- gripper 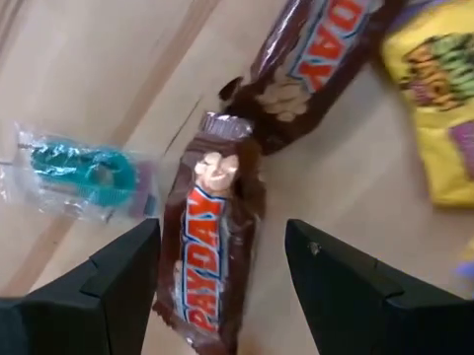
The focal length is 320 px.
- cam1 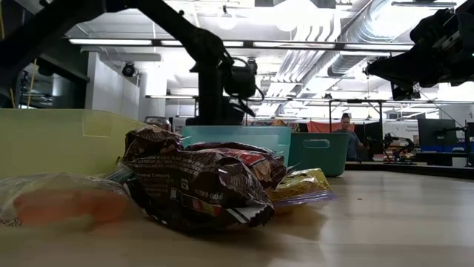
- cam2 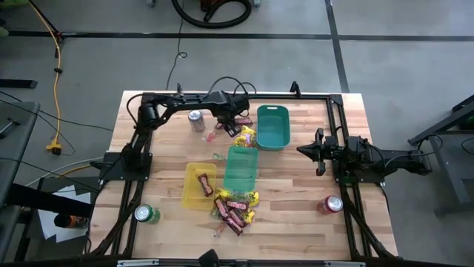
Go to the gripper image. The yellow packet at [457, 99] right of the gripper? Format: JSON {"value": true}
